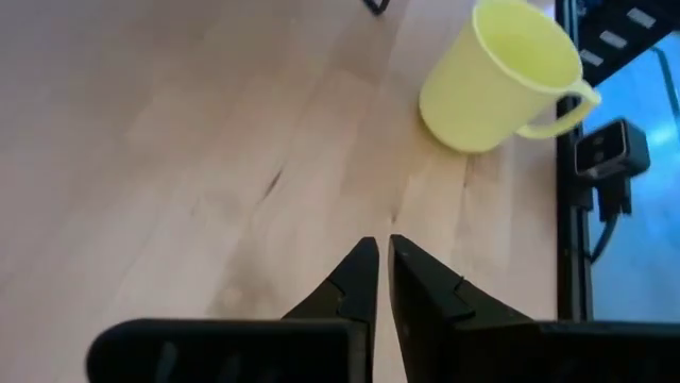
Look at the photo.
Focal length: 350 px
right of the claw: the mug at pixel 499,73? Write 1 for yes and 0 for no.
1
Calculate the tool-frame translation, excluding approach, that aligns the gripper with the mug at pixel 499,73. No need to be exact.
The gripper should go 4 inches right and 2 inches up.
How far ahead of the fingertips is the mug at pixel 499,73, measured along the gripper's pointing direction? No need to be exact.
Estimated 5 inches.
